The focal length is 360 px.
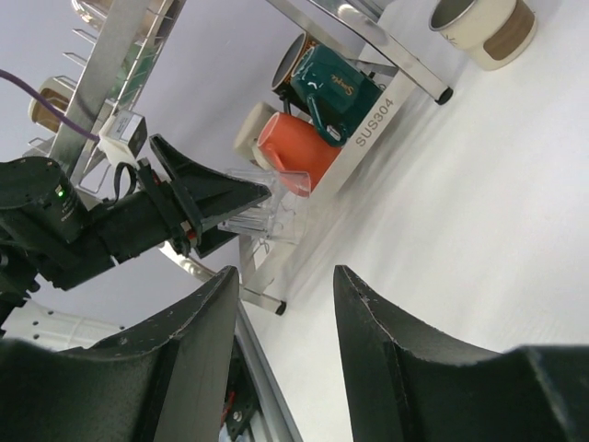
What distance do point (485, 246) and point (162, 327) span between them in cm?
29.6

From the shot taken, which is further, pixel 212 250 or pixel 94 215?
pixel 212 250

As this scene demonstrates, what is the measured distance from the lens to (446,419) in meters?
0.051

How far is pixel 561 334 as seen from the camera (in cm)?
22.9

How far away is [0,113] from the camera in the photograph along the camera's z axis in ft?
2.182

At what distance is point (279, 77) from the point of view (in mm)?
560

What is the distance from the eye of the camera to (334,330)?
17.07 inches

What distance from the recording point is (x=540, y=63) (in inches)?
13.59

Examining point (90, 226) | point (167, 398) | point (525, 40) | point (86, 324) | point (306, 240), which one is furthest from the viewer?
point (306, 240)

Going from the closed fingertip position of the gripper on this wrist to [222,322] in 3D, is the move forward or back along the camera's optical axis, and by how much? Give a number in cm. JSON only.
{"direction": "back", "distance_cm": 3.8}

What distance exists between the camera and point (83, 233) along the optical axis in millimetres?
309

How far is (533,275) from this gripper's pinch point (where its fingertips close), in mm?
211

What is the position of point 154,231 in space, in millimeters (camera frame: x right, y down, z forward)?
(-129, 7, 331)

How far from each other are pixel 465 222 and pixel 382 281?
11.0 cm

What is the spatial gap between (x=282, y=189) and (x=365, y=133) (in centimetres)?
13.9

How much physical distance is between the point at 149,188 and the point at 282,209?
13.4cm

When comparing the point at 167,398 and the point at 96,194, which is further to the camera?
the point at 96,194

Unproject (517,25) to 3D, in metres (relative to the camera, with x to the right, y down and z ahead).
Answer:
(0.223, -0.199, 0.357)

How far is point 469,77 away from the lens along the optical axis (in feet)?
1.405

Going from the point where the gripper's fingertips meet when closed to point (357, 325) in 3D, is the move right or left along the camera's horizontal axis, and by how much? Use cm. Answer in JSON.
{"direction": "right", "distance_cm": 2.1}

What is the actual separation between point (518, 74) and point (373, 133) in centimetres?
16.1

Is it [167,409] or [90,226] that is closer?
[167,409]

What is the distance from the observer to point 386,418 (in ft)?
0.225

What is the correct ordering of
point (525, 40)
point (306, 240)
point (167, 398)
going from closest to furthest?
point (167, 398) → point (525, 40) → point (306, 240)

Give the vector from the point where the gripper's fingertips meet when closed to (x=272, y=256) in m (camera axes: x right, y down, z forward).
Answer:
(-0.027, 0.025, 0.359)

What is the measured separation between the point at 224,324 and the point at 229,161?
719 millimetres

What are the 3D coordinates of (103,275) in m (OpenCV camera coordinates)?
(-0.422, 0.114, 0.791)
